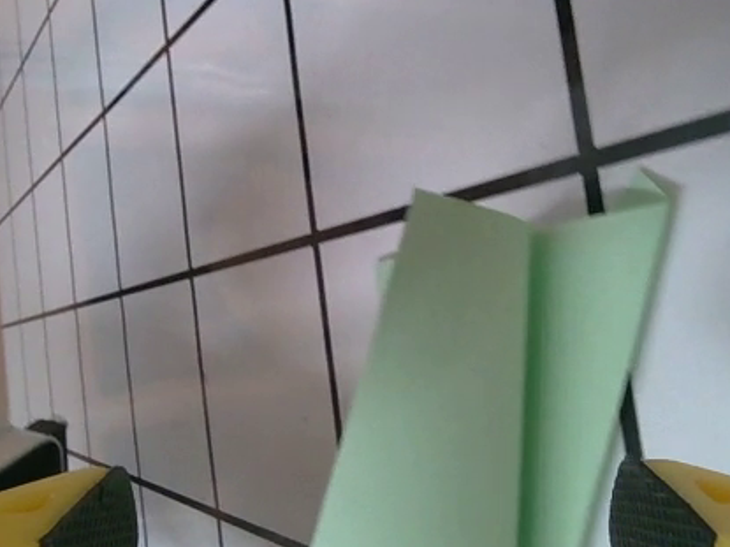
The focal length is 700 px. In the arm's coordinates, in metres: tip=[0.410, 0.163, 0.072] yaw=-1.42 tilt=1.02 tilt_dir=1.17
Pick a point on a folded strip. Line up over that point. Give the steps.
Folded strip: pixel (500, 415)
Spot straight below the gripper: (637, 426)
Gap right in the picture ≈ -0.021 m
Gap up in the picture ≈ 0.001 m
Picture right, in the arm's axes = (cos(yaw), sin(yaw)) = (cos(-1.42), sin(-1.42)) = (0.150, -0.989)
Picture up, in the arm's axes = (-sin(yaw), cos(yaw)) = (0.989, 0.150)
Move = gap right * picture right + gap up * picture up = -0.021 * (0.150, -0.989) + 0.001 * (0.989, 0.150) = (-0.002, 0.021) m
New position = tip + move = (0.410, 0.163) + (-0.002, 0.021) = (0.408, 0.184) m
Distance to move = sqrt((-0.002)^2 + 0.021^2) = 0.021 m
Lined up already (within 0.02 m)? 0.021 >= 0.02, so no
